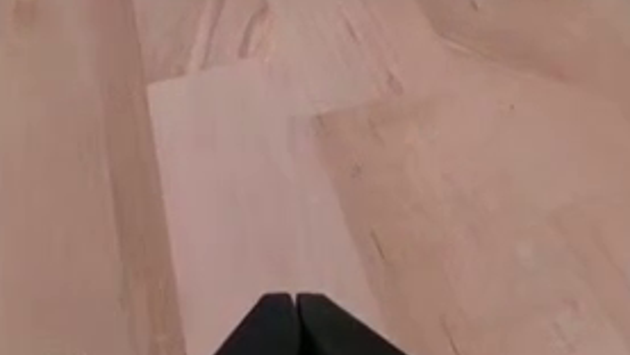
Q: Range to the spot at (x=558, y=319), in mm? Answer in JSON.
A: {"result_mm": 172}
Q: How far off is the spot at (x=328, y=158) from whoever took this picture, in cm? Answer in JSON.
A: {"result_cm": 21}
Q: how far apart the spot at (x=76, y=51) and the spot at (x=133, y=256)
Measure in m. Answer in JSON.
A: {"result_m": 0.10}
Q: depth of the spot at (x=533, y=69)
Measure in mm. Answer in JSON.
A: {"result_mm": 229}
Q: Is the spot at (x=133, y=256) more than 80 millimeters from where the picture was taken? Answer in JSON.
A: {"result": true}
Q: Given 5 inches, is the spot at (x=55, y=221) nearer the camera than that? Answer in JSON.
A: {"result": false}
